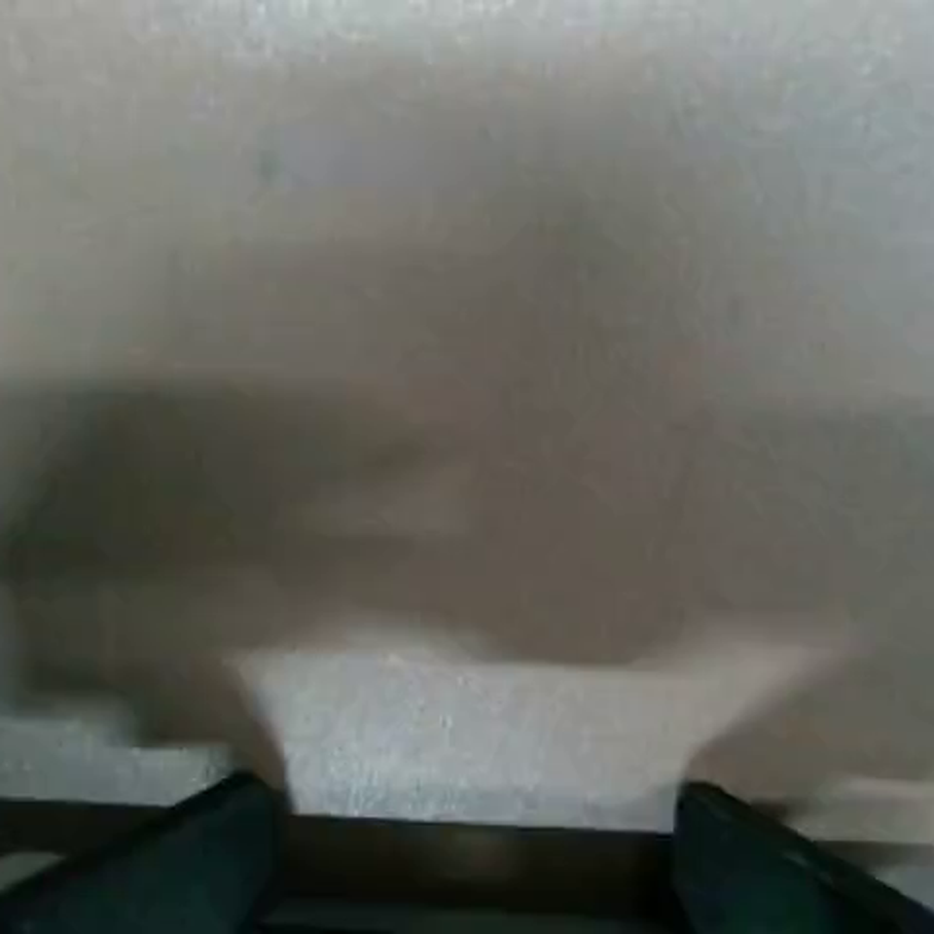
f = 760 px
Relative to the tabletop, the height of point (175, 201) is 0.000 metres.
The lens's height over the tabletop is 0.101 metres.
